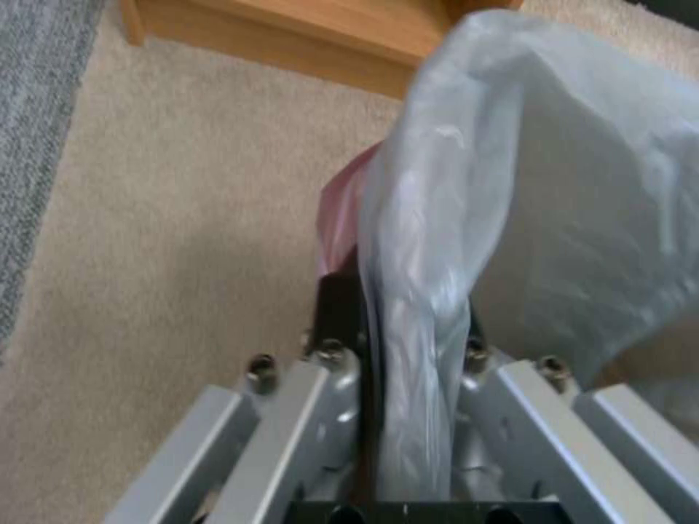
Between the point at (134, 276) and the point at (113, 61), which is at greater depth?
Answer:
The point at (113, 61)
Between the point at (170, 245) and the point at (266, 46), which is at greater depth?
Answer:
The point at (266, 46)
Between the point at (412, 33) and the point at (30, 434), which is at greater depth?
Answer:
The point at (412, 33)
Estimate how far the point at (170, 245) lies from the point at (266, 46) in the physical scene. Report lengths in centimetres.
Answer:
19.5 cm
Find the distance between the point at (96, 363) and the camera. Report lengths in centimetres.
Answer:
28.3 cm
